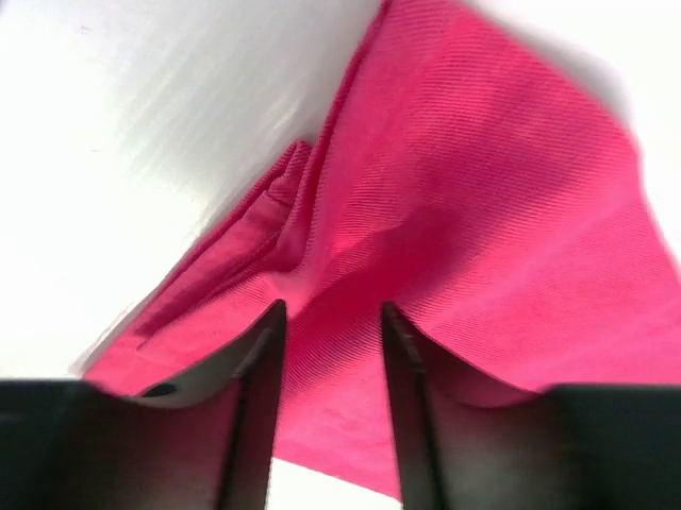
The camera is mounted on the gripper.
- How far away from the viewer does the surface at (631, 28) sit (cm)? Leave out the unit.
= 12.5
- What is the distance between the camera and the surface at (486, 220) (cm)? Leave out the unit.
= 15.6
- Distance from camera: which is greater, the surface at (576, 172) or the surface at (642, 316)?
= surface at (642, 316)
